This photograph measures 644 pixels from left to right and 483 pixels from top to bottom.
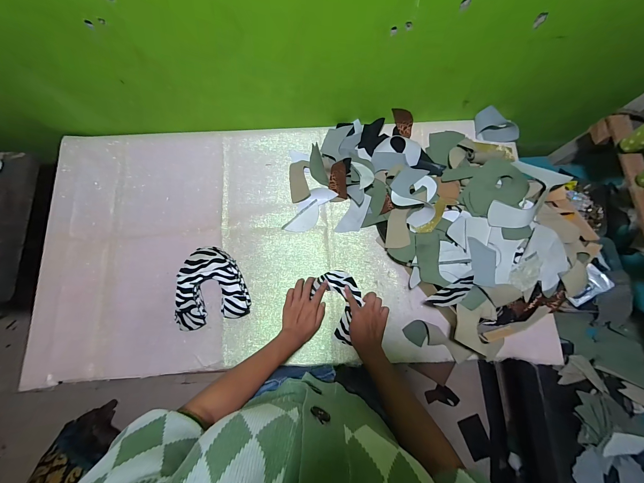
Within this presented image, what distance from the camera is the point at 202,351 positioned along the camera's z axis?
61.4 centimetres

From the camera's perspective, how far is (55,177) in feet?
2.281

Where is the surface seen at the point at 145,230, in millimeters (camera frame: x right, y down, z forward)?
(-448, -29, 687)

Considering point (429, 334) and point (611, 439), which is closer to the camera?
point (429, 334)

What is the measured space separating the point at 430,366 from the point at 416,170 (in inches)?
38.82

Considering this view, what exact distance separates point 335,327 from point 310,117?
0.517 metres

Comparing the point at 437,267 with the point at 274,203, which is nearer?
the point at 437,267

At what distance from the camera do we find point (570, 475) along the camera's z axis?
0.666 metres

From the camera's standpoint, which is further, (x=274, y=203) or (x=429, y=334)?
(x=274, y=203)

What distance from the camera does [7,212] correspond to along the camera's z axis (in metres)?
0.693

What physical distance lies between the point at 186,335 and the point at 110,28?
1.988 feet

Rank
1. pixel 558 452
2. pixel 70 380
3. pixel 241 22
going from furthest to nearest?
pixel 558 452
pixel 70 380
pixel 241 22

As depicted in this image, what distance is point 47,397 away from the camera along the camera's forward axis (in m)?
1.373

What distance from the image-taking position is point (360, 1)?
0.448 metres

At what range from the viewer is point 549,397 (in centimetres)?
70.9

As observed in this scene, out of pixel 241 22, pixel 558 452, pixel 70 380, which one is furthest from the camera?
pixel 558 452

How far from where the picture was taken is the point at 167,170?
0.720 meters

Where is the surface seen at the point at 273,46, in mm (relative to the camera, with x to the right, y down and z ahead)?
(-93, -373, 517)

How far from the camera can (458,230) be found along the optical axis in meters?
0.569

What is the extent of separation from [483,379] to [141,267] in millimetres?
1492

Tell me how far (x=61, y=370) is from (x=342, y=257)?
685 millimetres

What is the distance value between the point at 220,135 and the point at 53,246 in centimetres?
48.7

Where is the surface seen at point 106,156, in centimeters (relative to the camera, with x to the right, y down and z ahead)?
(-57.4, -22.6, 72.1)
